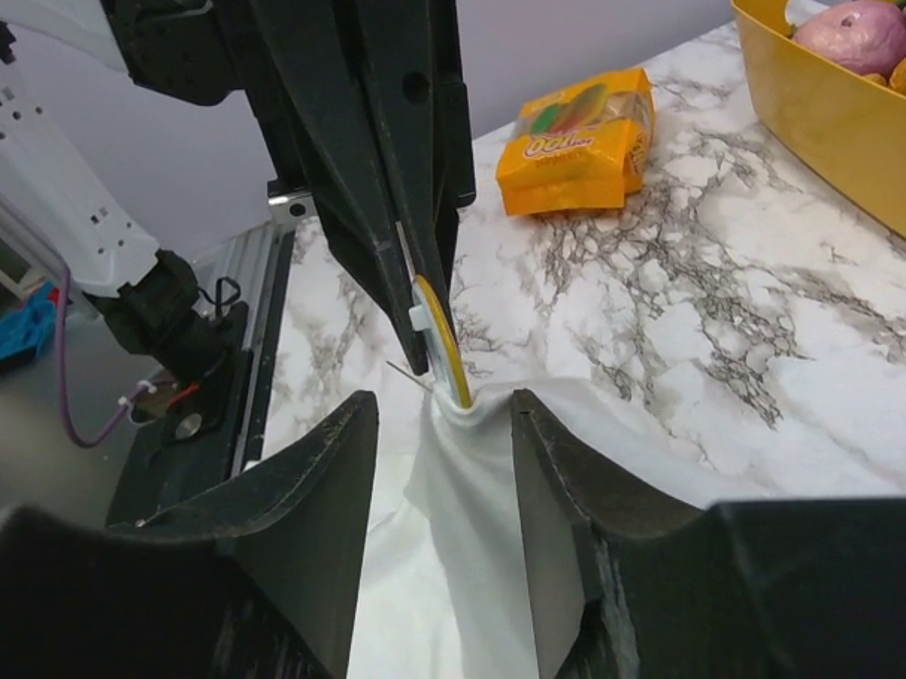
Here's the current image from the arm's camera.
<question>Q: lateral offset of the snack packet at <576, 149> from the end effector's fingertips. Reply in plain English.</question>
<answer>The side-to-side move that centers the gripper on the snack packet at <576, 149> is 4.3 inches to the right.</answer>
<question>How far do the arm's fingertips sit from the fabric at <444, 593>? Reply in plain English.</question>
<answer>Measured from the fingertips, the fabric at <444, 593> is 9.9 inches away.</answer>
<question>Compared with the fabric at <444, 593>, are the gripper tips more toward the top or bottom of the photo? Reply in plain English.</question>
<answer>The gripper tips are nearer the top of the photo than the fabric at <444, 593>.</answer>
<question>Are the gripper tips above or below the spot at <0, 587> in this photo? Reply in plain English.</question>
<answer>The gripper tips appear above the spot at <0, 587> in the photo.</answer>
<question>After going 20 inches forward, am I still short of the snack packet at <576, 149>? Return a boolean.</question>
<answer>False</answer>
